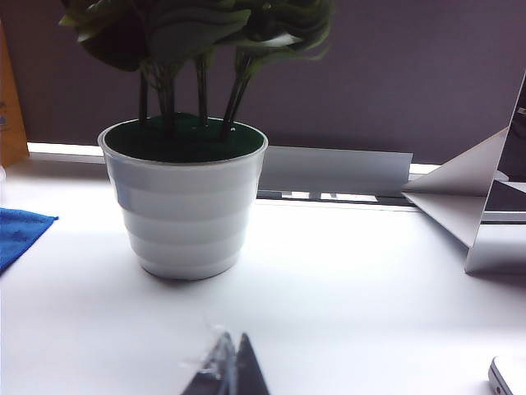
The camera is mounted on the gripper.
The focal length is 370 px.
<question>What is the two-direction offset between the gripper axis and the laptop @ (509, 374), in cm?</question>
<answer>You'd go 18.3 centimetres right and 16.5 centimetres down.</answer>
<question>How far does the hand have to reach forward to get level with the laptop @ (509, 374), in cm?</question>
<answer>Around 11.3 centimetres to go.</answer>
